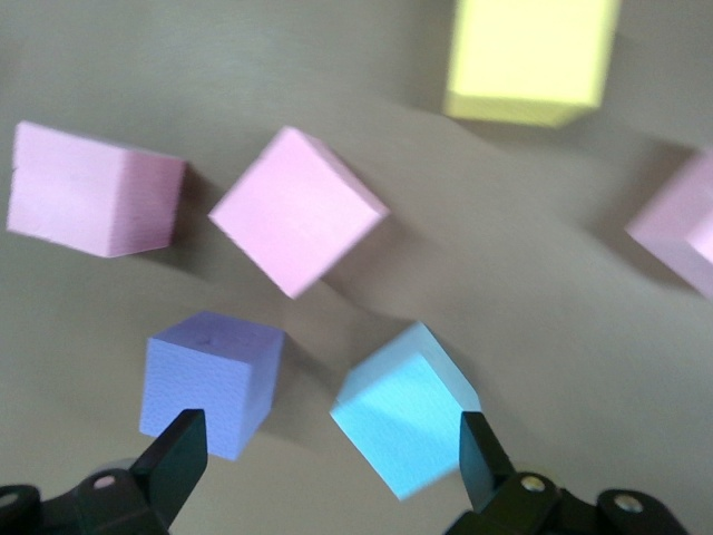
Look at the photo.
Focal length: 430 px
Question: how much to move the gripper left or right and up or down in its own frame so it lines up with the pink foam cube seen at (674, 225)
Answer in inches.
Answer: The in-plane displacement from the gripper axis to the pink foam cube seen at (674, 225) amounts to 6.5 in to the right and 3.2 in up.

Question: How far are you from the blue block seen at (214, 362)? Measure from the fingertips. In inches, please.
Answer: 3.9 in away.

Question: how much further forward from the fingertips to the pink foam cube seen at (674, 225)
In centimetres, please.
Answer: 5.5 cm in the pointing direction.

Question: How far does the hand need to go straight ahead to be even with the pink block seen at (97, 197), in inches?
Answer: The pink block seen at (97, 197) is 2.9 in ahead.

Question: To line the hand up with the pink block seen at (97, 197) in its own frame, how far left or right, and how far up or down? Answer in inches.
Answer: To line the gripper up with the pink block seen at (97, 197) in its own frame, it should move 5.1 in to the left and 3.8 in up.

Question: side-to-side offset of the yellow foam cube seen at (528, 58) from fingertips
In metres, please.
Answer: 0.084 m to the right or so.

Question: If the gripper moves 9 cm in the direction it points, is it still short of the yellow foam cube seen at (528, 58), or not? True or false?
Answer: False.

